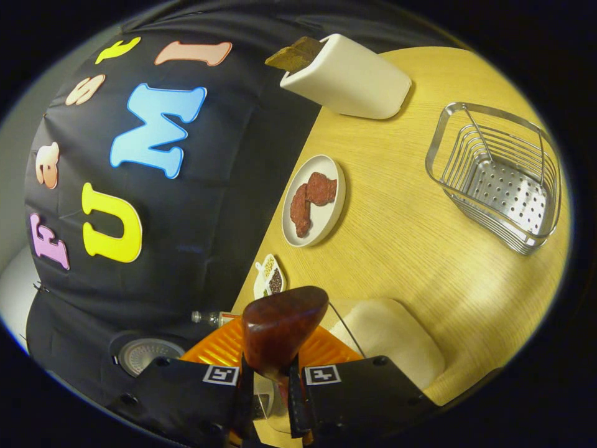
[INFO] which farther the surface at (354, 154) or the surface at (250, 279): The surface at (250, 279).
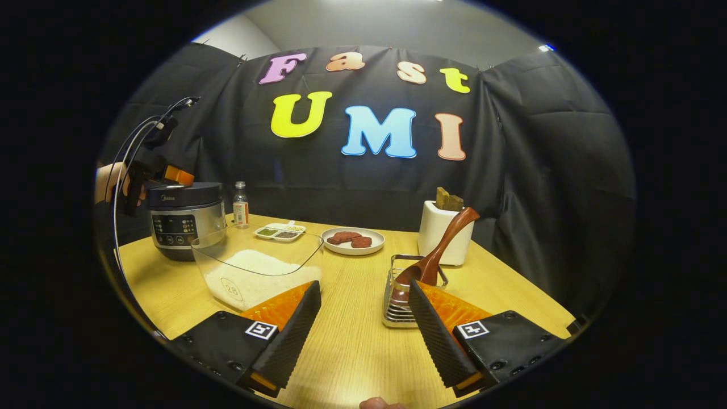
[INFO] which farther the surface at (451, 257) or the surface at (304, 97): The surface at (304, 97).
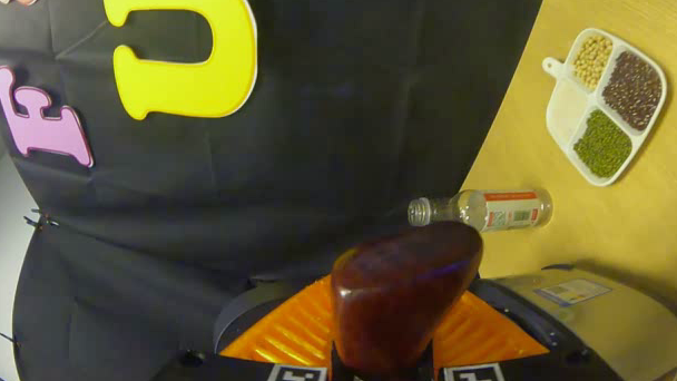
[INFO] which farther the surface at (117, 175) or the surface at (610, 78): The surface at (117, 175).
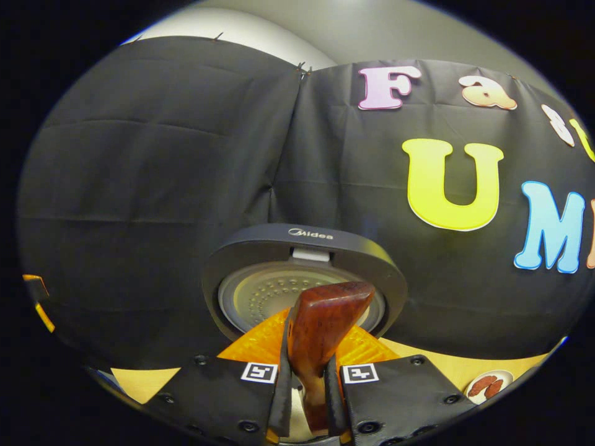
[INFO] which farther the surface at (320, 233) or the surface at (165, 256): The surface at (165, 256).
